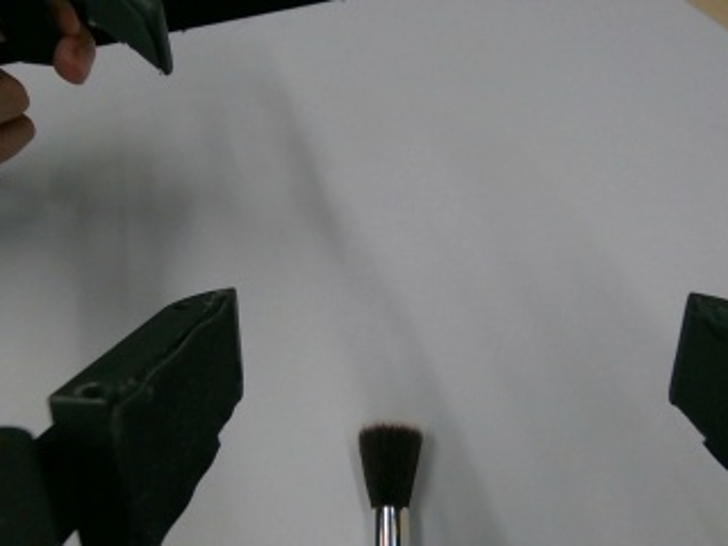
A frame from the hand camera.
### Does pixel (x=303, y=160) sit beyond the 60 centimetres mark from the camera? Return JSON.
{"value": false}

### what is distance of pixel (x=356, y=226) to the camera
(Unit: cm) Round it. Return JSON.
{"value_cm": 26}

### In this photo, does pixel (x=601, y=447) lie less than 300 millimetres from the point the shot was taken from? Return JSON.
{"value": true}

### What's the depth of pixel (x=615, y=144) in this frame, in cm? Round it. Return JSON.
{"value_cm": 28}

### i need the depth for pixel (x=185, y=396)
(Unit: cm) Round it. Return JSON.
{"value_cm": 7}

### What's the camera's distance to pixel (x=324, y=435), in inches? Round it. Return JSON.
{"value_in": 8}

